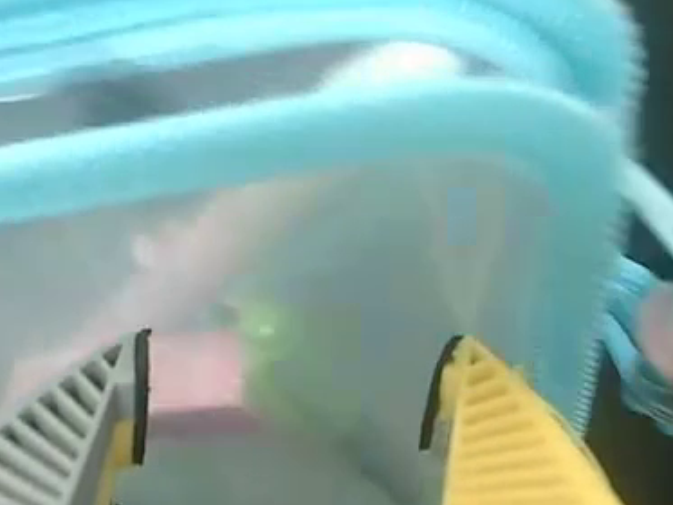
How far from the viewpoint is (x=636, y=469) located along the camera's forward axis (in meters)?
0.321

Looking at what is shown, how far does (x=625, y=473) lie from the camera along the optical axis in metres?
0.319

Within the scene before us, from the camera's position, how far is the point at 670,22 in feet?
1.621

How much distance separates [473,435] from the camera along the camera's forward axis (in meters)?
0.110

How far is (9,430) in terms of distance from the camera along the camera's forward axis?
100 millimetres

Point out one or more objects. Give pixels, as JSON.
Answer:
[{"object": "pink eraser", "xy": [201, 381]}, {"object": "pouch", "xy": [212, 199]}]

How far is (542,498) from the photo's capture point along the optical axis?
0.097 meters

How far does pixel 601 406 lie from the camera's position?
33.5cm
